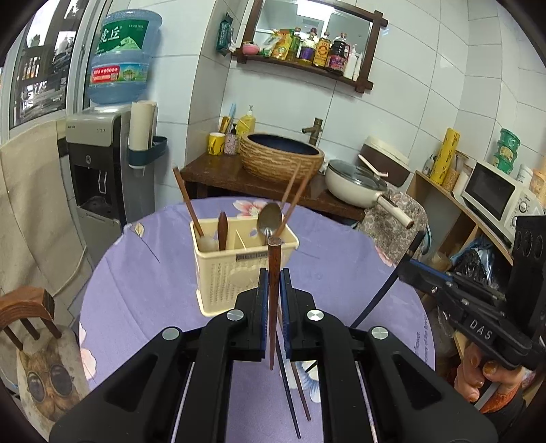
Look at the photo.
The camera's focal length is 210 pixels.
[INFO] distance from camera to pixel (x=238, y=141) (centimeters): 101.6
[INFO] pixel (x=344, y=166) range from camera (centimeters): 86.8
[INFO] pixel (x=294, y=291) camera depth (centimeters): 9.7
